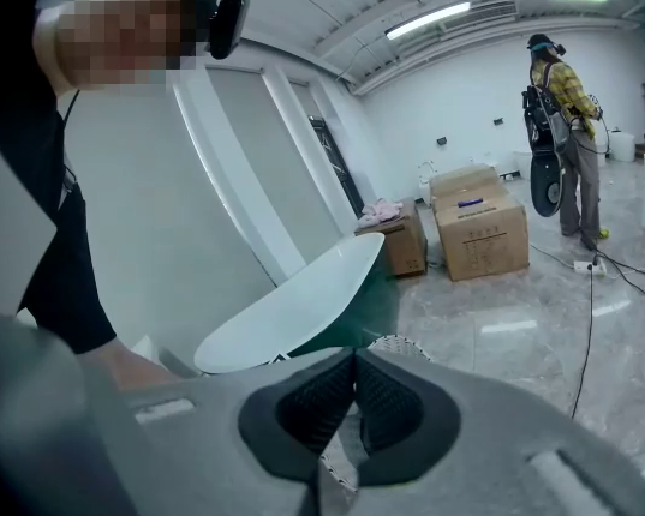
Report the depth value at point x=424, y=153.
(A) 6.3m
(B) 2.9m
(C) 13.4m
(D) 28.6m
=> B
Of the two, point x=463, y=232 and point x=278, y=265, which one is farther back?
(A) point x=278, y=265
(B) point x=463, y=232
=> A
Please verify whether the lens is less than 0.6m from point x=453, y=189.
(A) No
(B) Yes
=> A
Is the camera more than 1.1m away from point x=365, y=90?
(A) Yes
(B) No
=> A
I'd like the distance from the camera to point x=413, y=226.
(A) 4.2m
(B) 1.3m
(C) 2.3m
=> B
